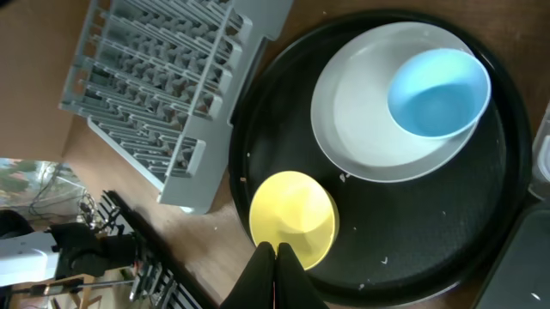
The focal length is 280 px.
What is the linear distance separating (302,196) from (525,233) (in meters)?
0.231

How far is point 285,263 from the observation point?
7.5cm

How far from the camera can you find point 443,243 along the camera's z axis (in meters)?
0.291

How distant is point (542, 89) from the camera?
0.869 feet

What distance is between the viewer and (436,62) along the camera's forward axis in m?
0.244

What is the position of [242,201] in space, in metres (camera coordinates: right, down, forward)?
(-0.046, 0.074, 0.437)

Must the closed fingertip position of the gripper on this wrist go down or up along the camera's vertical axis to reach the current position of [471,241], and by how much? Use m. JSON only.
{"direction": "down", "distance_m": 0.053}

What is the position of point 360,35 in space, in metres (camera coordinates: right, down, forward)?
(0.111, -0.149, 0.349)

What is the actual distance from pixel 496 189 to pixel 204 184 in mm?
383

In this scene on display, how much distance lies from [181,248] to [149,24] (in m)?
0.465

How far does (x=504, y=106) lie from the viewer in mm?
270

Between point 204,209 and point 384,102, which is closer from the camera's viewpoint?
point 384,102

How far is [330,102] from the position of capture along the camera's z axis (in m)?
0.379

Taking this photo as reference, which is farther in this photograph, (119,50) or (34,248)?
(119,50)

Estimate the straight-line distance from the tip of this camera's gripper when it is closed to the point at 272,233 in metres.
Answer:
0.300

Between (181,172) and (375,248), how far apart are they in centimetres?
29.1

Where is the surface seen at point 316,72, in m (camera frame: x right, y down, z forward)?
(0.064, -0.118, 0.404)

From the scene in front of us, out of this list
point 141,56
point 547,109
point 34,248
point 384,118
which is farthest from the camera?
point 141,56

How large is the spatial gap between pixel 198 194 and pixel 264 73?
22.3 centimetres

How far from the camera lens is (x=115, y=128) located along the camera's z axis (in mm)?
641

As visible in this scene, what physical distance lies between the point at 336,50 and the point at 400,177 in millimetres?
198

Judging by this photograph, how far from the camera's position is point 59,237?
1.441 feet

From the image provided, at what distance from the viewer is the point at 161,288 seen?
1.633ft

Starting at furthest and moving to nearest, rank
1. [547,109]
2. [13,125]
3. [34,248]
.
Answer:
1. [13,125]
2. [34,248]
3. [547,109]

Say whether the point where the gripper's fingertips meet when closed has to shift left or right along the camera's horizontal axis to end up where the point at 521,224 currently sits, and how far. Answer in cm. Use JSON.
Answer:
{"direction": "right", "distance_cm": 22.4}

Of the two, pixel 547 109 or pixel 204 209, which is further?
pixel 204 209

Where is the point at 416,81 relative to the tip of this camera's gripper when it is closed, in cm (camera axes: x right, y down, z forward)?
(13.9, -10.4, 17.2)
